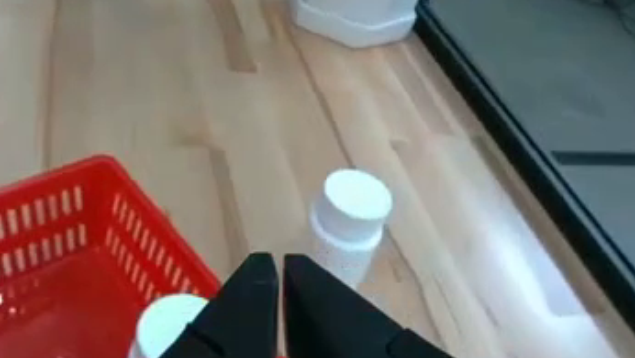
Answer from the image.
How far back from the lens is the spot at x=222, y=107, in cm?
From the lens, the spot at x=222, y=107 is about 45.4cm away.
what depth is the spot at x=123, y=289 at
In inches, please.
Along the camera's viewing axis, the spot at x=123, y=289 is 12.1in out.
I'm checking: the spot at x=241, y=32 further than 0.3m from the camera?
Yes.
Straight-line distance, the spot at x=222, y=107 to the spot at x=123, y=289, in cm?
Measured in 3D, the distance from the spot at x=222, y=107 to the spot at x=123, y=289 is 18.8cm.
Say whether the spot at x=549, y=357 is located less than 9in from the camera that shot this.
No.
